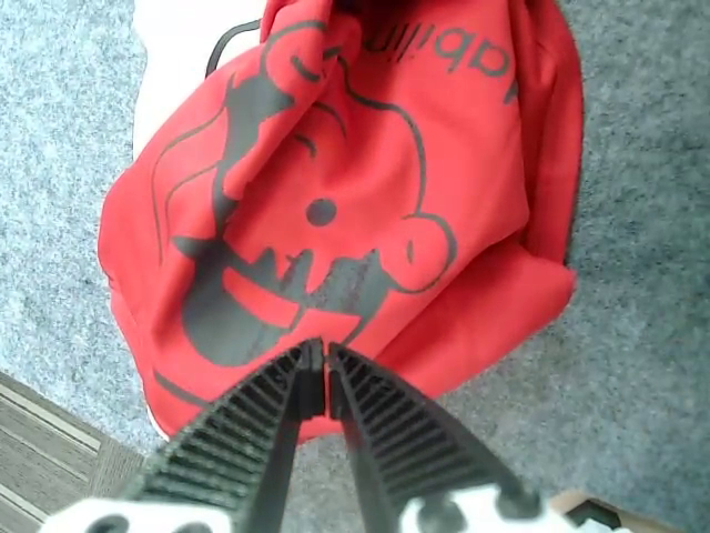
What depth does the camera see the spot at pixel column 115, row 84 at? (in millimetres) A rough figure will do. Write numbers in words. two hundred seventy-five millimetres
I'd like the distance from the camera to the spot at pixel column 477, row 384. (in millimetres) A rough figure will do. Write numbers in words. two hundred thirty-one millimetres
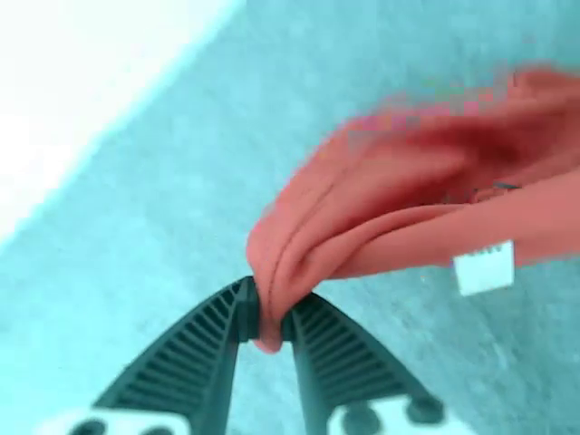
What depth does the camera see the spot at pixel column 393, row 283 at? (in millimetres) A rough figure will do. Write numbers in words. three hundred seventeen millimetres
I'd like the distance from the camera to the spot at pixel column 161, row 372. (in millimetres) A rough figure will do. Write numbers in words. eighty-nine millimetres
